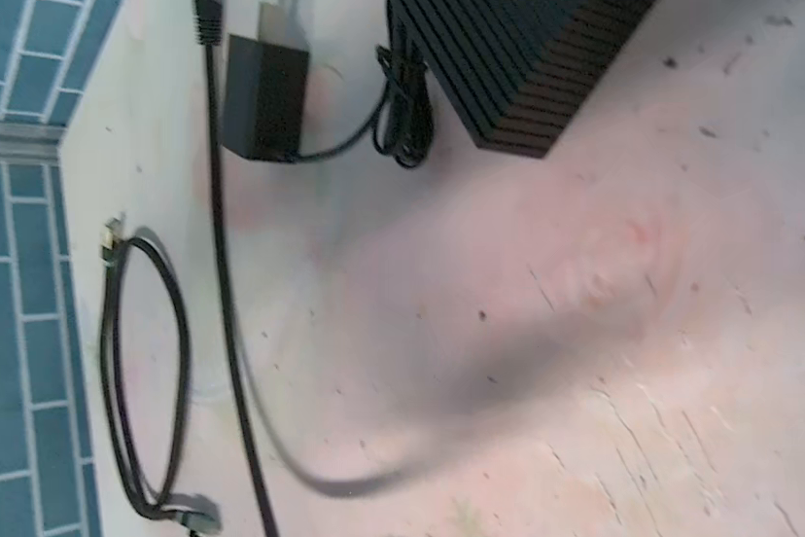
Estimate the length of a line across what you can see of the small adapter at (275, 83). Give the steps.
Actual span ≈ 3.9 cm
Endpoints: (224, 79), (306, 86)
Apparent span = √((306 - 224)² + (86 - 79)²) = 82 px
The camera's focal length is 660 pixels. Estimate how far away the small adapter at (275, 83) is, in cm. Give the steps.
Depth = focal length · actual span / apparent span = 660 · 3.9 / 82 = 31.4 cm
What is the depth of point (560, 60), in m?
0.169
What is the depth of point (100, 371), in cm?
60.1
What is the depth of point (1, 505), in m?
0.675
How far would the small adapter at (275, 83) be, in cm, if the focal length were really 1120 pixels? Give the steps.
Depth = focal length · actual span / apparent span = 1120 · 3.9 / 82 = 53.3 cm
